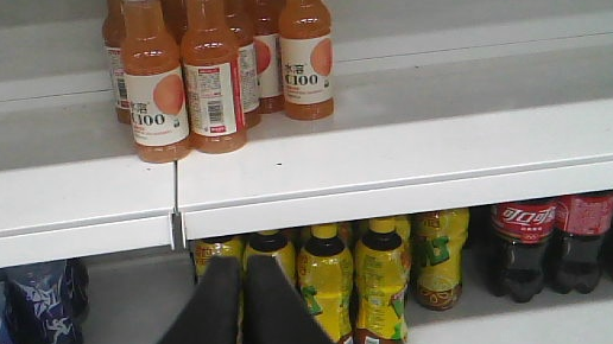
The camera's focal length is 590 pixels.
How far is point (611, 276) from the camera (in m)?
0.858
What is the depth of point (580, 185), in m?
0.590
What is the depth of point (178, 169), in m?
0.643
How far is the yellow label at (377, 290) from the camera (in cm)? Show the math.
True size ≈ 5.4 cm
Edges: (358, 290), (404, 290)
Size in the image = 404 - 358 = 46 px
Distance from the camera = focal length × true size / size in the image = 590 × 5.4 / 46 = 69.3 cm
